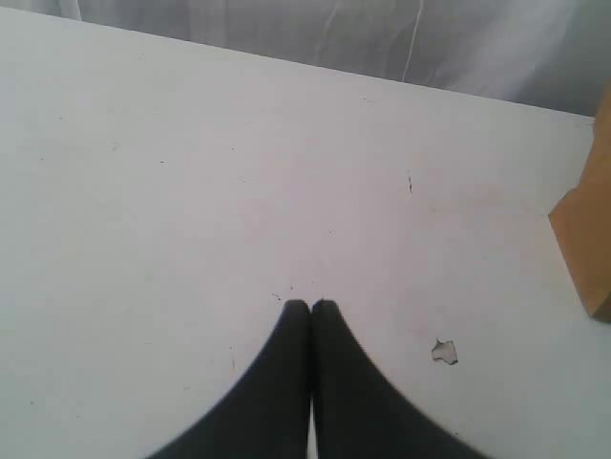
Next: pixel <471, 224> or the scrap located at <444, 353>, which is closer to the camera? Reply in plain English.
That would be the scrap located at <444, 353>.
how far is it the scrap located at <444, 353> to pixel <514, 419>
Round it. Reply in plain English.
I get 6 cm.
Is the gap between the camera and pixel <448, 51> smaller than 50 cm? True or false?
False
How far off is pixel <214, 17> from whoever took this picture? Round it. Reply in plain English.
It's about 81 cm away.
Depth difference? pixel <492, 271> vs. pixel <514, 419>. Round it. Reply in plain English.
About 11 cm further away.
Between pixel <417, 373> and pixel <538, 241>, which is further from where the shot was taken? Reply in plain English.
Pixel <538, 241> is more distant.
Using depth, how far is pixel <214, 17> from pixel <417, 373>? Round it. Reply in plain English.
About 68 cm.
